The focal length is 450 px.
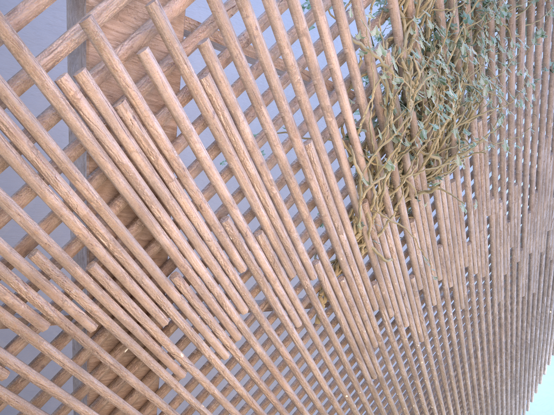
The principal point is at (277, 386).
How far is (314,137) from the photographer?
57.4 inches

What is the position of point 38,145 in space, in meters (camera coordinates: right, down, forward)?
(-1.20, -1.21, 2.23)

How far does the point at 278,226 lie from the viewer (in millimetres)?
1509

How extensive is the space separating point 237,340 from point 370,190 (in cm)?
79

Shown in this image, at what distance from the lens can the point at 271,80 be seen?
1.27m

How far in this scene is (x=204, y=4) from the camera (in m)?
2.38

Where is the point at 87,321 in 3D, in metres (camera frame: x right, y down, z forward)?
(-0.51, -0.17, 1.21)

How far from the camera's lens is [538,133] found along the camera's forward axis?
8.51ft

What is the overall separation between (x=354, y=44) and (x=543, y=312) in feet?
10.4

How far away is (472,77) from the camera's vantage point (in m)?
1.86

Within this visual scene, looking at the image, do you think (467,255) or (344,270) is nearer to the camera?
(344,270)

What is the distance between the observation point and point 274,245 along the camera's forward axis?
1.53 metres

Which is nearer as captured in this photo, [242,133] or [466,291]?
[242,133]

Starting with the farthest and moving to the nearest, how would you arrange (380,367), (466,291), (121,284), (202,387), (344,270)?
(202,387)
(466,291)
(380,367)
(344,270)
(121,284)

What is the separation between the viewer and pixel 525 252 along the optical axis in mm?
3015

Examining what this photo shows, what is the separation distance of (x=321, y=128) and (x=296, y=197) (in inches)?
78.0

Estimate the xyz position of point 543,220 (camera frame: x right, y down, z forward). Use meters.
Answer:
(1.80, -1.12, 3.00)

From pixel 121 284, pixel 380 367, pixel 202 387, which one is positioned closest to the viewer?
pixel 121 284

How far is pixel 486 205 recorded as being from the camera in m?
2.41

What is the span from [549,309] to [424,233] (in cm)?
255

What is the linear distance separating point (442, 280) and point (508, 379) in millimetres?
1994

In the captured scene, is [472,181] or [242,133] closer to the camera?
[242,133]

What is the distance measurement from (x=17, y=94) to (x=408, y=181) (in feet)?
4.77
